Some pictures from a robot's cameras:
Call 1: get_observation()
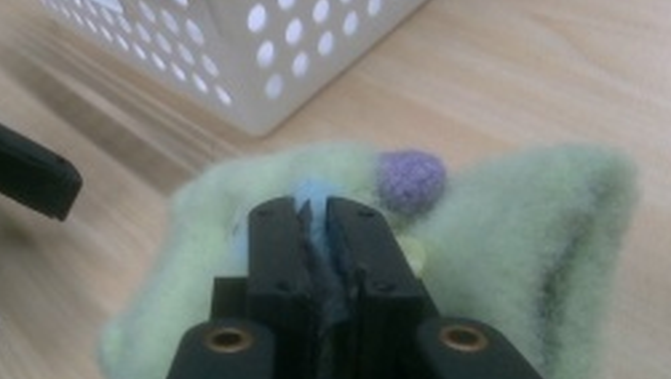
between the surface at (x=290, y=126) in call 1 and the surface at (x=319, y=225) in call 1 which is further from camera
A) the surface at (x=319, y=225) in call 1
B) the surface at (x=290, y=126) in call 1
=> B) the surface at (x=290, y=126) in call 1
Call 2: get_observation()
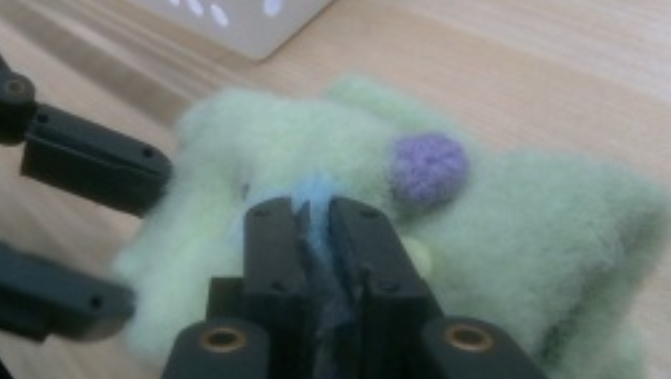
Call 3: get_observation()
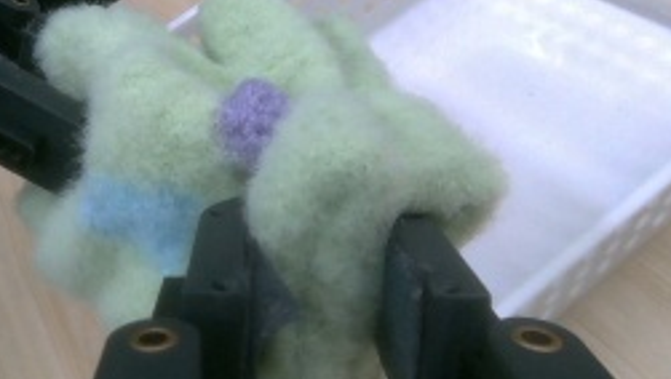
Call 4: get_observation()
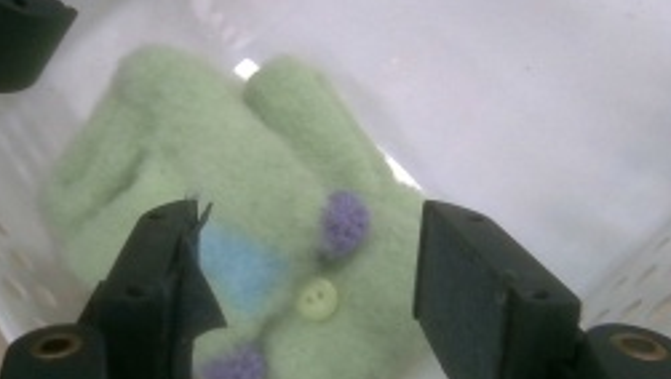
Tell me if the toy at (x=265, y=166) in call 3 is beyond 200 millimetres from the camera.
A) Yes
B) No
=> B) No
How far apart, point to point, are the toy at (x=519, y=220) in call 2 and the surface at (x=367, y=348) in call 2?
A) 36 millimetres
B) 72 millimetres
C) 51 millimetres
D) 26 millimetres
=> C) 51 millimetres
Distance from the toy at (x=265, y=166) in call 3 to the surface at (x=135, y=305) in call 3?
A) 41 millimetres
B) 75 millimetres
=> A) 41 millimetres
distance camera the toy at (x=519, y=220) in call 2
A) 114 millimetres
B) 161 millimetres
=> A) 114 millimetres
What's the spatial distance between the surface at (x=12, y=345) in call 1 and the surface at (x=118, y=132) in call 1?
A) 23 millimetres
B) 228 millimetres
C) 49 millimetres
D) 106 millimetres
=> D) 106 millimetres
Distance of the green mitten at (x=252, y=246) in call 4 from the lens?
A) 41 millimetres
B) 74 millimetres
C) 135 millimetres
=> C) 135 millimetres
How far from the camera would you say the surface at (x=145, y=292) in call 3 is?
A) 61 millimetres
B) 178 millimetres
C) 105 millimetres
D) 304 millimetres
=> C) 105 millimetres
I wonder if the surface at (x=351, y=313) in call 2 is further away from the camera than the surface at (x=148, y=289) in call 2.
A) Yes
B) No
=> B) No
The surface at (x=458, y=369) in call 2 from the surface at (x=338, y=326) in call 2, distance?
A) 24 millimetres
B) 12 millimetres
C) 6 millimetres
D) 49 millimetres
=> A) 24 millimetres
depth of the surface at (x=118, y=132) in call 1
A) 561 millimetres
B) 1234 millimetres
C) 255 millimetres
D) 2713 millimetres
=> C) 255 millimetres
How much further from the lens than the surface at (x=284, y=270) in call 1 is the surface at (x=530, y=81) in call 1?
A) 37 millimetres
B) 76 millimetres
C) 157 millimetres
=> C) 157 millimetres
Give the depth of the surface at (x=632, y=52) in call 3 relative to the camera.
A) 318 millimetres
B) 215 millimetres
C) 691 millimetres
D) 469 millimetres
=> A) 318 millimetres
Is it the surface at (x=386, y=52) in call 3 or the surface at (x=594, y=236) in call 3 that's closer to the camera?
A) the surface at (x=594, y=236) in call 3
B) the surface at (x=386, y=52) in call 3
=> A) the surface at (x=594, y=236) in call 3
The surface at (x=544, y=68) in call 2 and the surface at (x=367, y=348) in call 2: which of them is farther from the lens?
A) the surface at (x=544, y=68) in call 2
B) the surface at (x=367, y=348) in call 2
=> A) the surface at (x=544, y=68) in call 2
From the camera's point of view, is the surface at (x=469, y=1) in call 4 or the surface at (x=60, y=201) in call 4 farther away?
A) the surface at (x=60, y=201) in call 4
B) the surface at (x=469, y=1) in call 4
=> B) the surface at (x=469, y=1) in call 4
